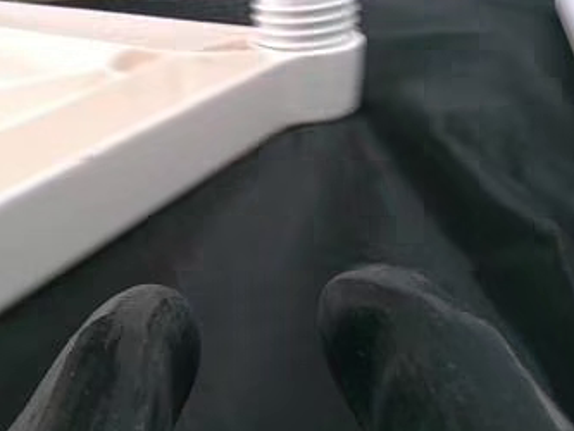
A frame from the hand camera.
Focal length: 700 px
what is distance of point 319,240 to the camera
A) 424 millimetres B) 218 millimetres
B
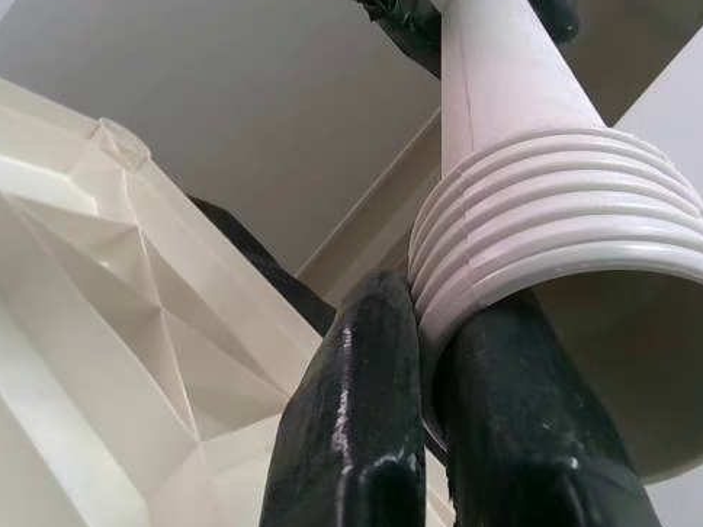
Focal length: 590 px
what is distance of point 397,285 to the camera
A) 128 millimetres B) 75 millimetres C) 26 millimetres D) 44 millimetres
B
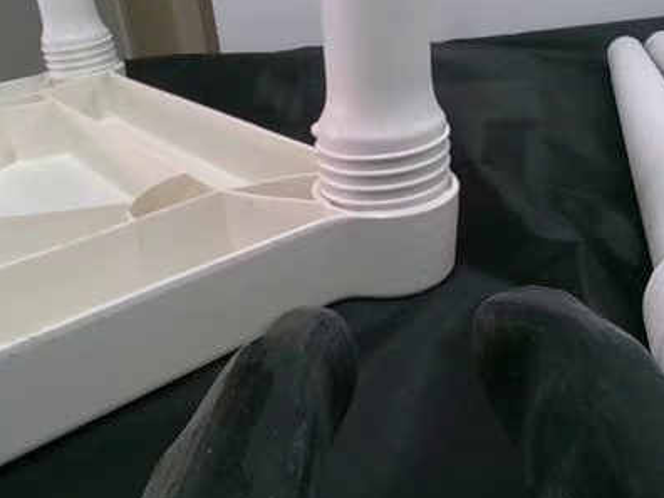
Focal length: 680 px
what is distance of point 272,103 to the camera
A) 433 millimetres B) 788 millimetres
A
